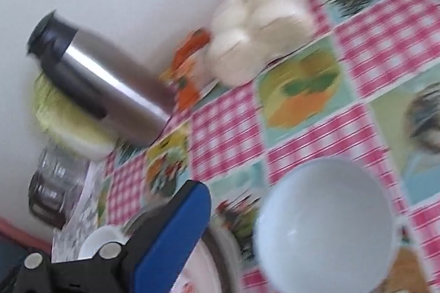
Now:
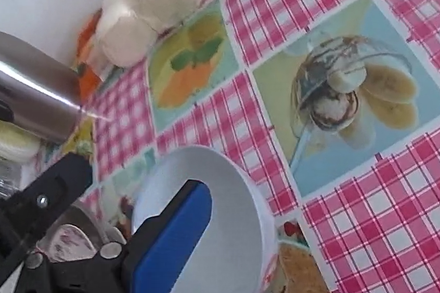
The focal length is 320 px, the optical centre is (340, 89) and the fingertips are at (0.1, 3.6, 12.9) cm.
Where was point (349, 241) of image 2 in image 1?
out of view
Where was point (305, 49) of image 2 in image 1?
[414, 88]
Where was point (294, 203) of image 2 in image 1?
[402, 210]
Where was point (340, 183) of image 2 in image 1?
out of view
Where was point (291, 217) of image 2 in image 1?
[399, 222]
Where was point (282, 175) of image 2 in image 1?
[394, 188]
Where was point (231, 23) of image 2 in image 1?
[345, 60]
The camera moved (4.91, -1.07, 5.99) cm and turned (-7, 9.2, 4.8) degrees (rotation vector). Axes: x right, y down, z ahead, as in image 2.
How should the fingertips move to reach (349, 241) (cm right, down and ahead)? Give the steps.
Match in image 1: out of view, so can't triangulate
Depth by eye ≈ 18.1 cm
Right of the camera ≈ 0.5 cm
Down from the camera ≈ 9.4 cm
Offset = (right, down, depth) - fingertips = (0.5, 9.4, 18.1) - (0.1, 3.6, 12.9) = (0.4, 5.8, 5.2) cm
Is that point where the fingertips would close? no
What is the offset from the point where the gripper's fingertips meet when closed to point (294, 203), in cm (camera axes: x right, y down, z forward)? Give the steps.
Match in image 1: (402, 210)
Lens distortion: too large to triangulate
Depth by eye ≈ 20.3 cm
Right of the camera ≈ -3.1 cm
Down from the camera ≈ 7.6 cm
Offset = (right, down, depth) - fingertips = (-3.1, 7.6, 20.3) - (0.1, 3.6, 12.9) = (-3.2, 4.0, 7.4) cm
Is that point where the fingertips would close? no
